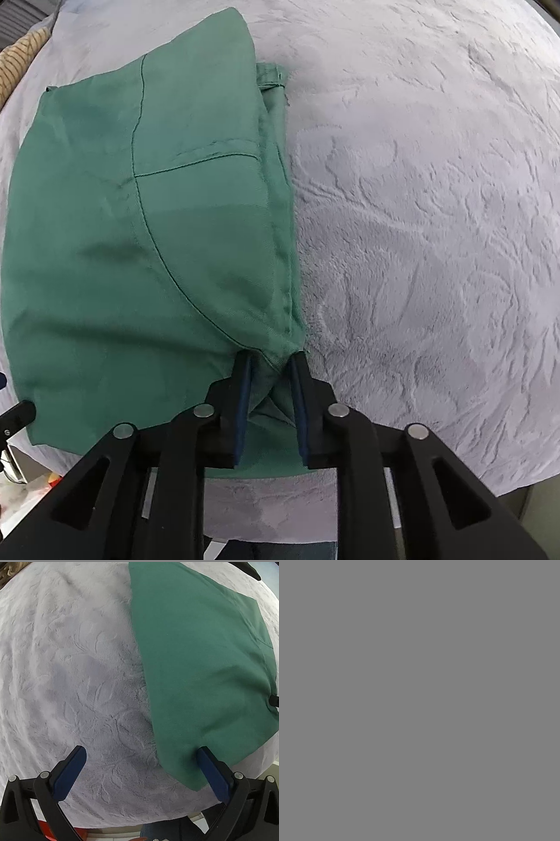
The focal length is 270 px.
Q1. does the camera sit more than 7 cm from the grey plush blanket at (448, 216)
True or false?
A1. True.

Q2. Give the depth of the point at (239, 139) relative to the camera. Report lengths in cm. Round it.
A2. Around 12 cm.

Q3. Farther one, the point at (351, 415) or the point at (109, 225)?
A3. I'd go with the point at (109, 225).

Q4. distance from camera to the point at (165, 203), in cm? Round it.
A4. 12 cm or so.

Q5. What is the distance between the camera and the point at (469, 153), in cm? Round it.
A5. I'd estimate 11 cm.

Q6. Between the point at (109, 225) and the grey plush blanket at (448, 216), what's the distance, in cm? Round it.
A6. Somewhere around 18 cm.

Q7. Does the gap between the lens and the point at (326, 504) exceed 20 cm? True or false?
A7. False.

